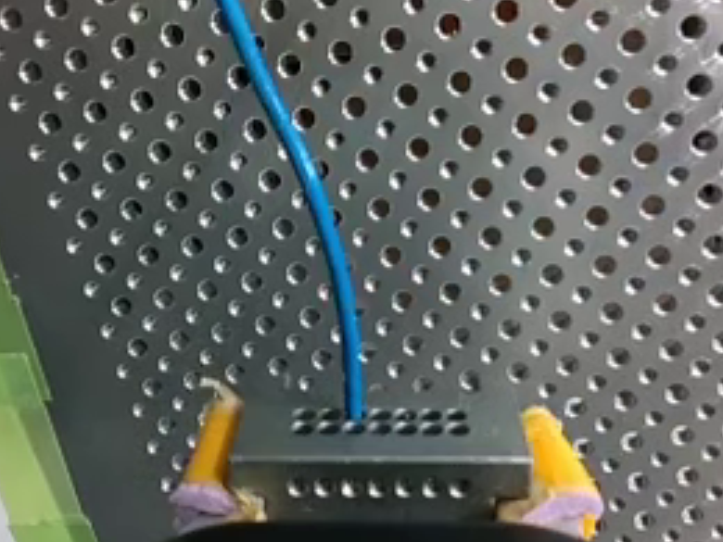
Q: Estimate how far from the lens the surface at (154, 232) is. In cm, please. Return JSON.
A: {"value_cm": 34.6}
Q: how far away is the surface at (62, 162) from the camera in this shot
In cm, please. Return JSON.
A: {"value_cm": 34.1}
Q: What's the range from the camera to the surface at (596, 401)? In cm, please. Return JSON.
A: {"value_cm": 34.3}
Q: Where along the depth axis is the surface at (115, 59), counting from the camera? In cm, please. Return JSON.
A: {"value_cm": 32.3}
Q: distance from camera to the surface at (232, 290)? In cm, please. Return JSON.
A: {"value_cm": 35.0}
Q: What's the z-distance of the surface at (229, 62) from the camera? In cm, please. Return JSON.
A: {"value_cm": 31.6}
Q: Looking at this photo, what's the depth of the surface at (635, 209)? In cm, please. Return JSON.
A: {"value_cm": 31.3}
